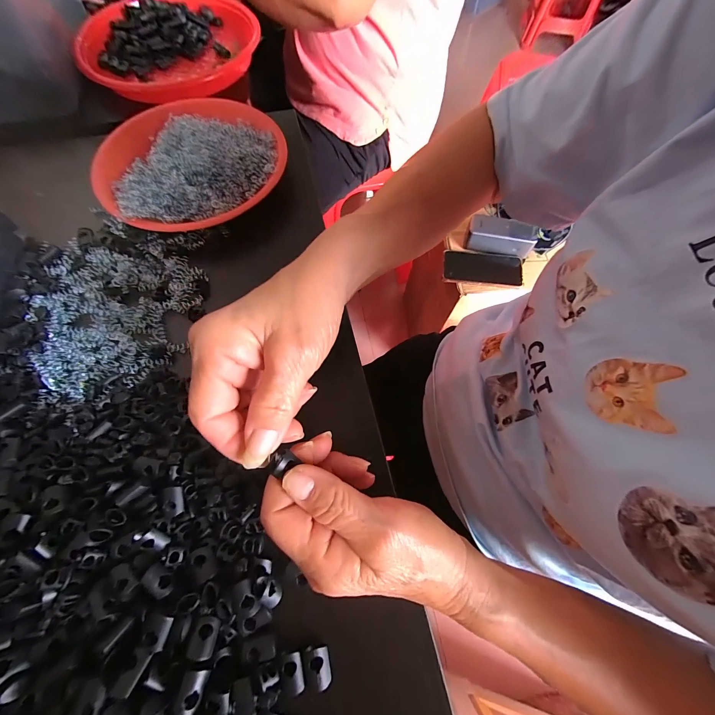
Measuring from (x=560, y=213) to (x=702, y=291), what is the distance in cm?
13.1

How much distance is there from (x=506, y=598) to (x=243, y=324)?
0.670ft

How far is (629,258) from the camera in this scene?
0.183 m

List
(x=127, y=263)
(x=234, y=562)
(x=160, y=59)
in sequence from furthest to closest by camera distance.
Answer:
(x=160, y=59)
(x=127, y=263)
(x=234, y=562)

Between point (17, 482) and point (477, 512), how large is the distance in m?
0.382

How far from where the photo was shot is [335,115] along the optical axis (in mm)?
637

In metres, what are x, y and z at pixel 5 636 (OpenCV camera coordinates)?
(-0.205, 0.163, 0.176)

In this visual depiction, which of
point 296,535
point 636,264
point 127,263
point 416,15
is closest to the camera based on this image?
point 296,535

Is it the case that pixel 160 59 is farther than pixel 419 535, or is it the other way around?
pixel 160 59

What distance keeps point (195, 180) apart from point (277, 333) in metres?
0.258

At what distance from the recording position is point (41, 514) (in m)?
0.202

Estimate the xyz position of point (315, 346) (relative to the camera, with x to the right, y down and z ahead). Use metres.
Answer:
(-0.022, -0.006, 0.157)

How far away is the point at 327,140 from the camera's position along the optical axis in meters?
0.648

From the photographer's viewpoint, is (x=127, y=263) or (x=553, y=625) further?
(x=127, y=263)

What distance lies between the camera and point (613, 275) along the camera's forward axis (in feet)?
0.617

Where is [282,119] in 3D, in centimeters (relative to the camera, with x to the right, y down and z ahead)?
(-9.9, -31.3, 39.7)

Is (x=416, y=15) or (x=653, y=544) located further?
(x=416, y=15)

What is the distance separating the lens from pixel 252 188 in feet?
1.050

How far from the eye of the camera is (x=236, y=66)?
0.412 meters

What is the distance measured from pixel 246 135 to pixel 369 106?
437mm

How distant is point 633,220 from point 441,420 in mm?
238

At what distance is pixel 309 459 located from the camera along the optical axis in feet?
0.589

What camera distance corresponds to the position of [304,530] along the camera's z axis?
0.508 feet
